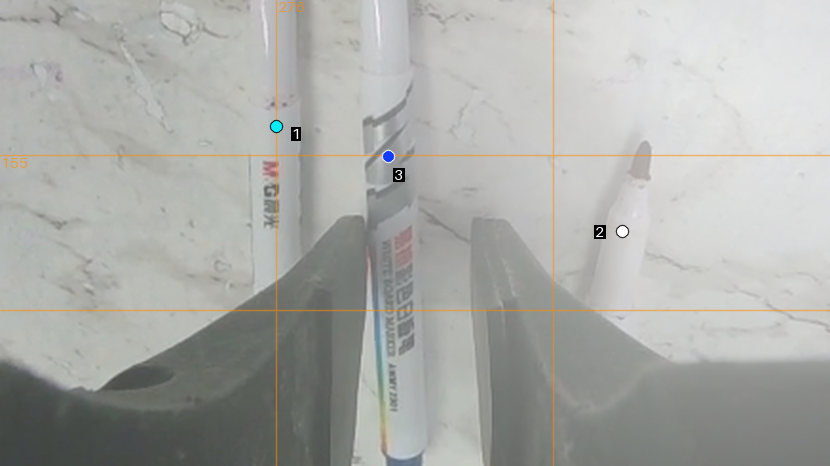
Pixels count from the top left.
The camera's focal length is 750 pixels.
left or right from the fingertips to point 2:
right
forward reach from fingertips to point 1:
1 centimeter
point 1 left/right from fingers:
left 3 centimeters
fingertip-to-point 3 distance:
2 centimeters
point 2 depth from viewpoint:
14 centimeters
